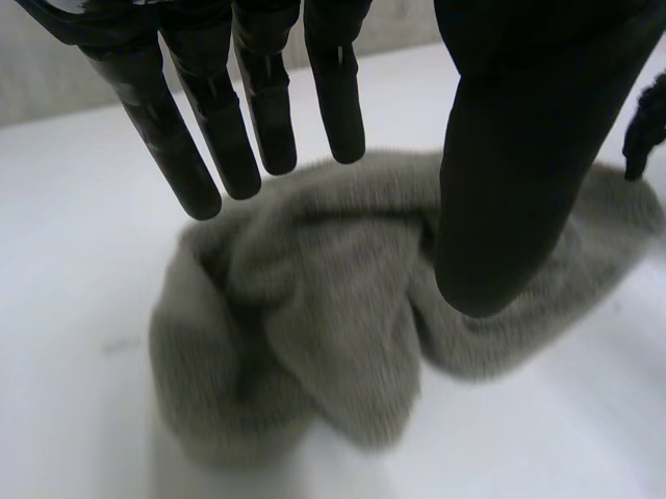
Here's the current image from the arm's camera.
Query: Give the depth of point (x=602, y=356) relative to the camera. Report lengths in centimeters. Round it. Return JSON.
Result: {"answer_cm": 27}
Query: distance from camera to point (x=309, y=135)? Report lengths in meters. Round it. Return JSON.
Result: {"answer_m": 0.53}
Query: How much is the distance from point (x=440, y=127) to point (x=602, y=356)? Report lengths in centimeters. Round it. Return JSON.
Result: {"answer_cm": 34}
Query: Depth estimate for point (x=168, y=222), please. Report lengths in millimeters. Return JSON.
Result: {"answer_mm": 397}
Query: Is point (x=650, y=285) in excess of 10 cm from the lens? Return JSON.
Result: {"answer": true}
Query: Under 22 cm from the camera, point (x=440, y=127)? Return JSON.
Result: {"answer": false}
